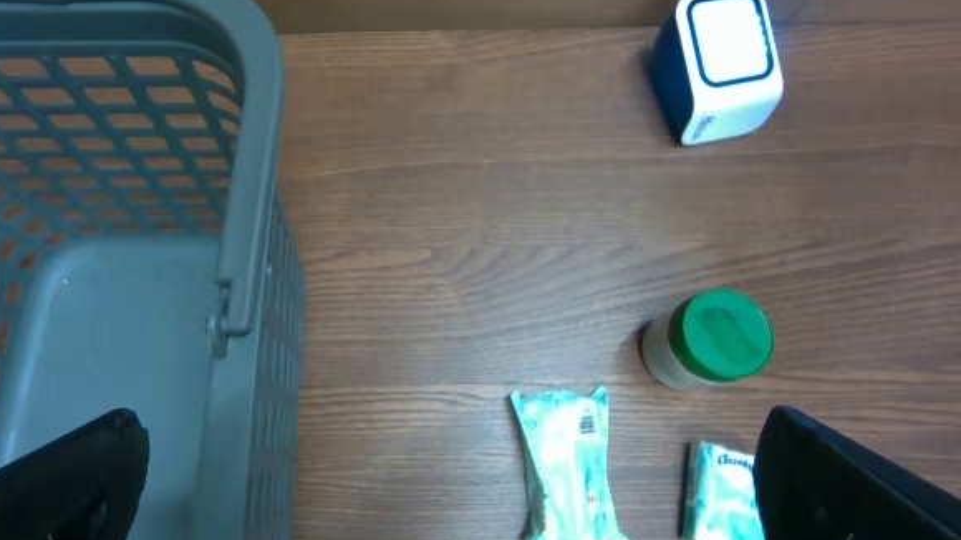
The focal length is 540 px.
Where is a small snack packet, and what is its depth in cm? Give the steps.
Position in the image: (560, 416)
Edge pixels: (525, 474), (607, 465)
Size in pixels = √((607 − 525)² + (474 − 465)²) = 82 px
Real size ≈ 6.3 cm
Distance = focal length × real size / size in pixels = 540 × 6.3 / 82 = 41.5 cm
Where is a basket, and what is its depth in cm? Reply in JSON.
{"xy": [105, 287], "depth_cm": 47.6}
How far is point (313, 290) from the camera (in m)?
0.48
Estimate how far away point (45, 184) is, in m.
0.41
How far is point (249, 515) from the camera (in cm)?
21.9
